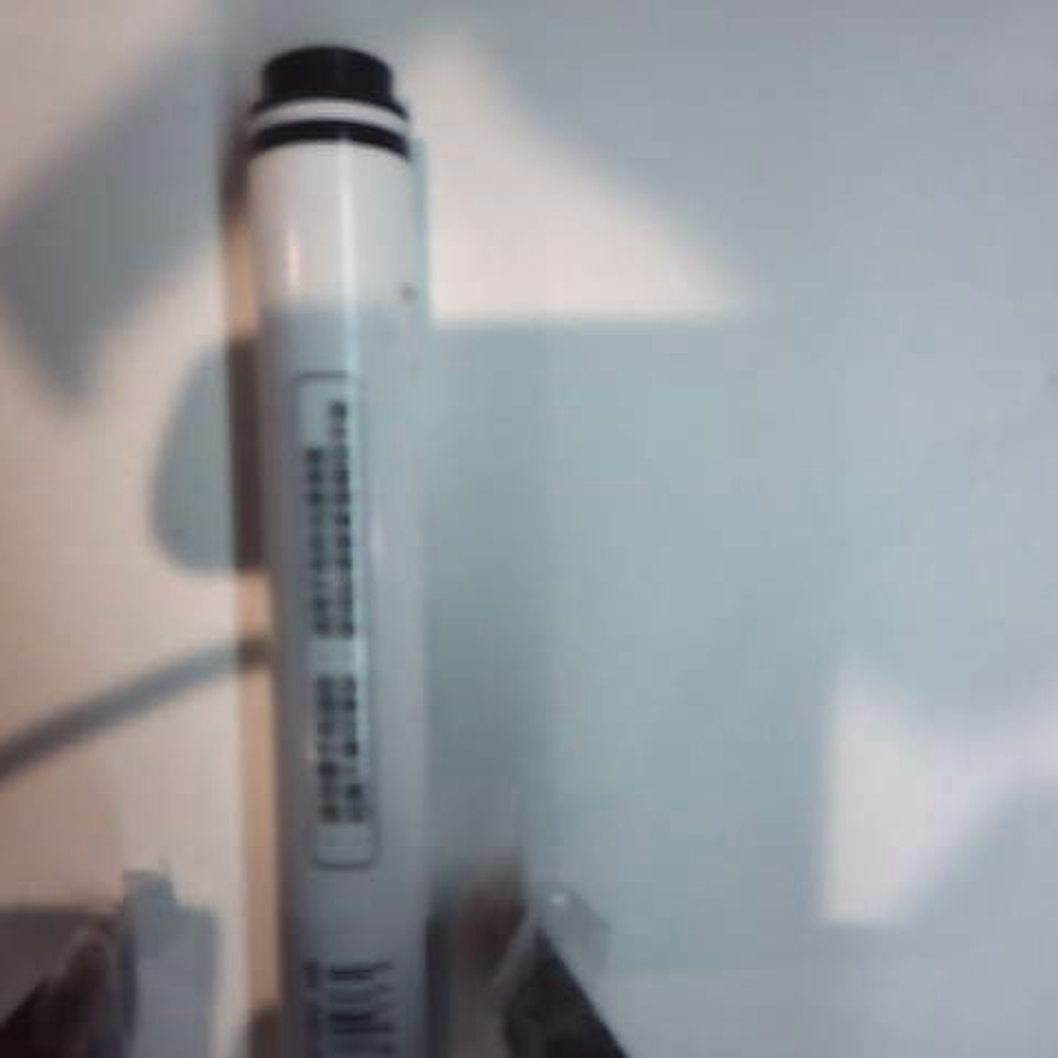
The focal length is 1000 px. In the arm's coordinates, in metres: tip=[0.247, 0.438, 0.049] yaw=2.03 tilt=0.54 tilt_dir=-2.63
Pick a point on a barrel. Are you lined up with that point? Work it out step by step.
Barrel: pixel (344, 662)
Going straight down, the gripper lands at: (324, 915)
Error right in the image ~ 0.003 m
Error up in the image ~ 0.026 m
Image right, in the arm's axes = (cos(yaw), sin(yaw)) = (cos(2.03), sin(2.03)) = (-0.443, 0.896)
Image up, in the arm's axes = (-sin(yaw), cos(yaw)) = (-0.896, -0.443)
Move = error right * image right + error up * image up = 0.003 * (-0.443, 0.896) + 0.026 * (-0.896, -0.443) = (-0.025, -0.009) m
Goal = tip + move = (0.247, 0.438) + (-0.025, -0.009) = (0.222, 0.429) m
Length of the move = sqrt((-0.025)**2 + (-0.009)**2) = 0.027 m
Lined up (within 0.02 m)? 0.027 >= 0.02, so no
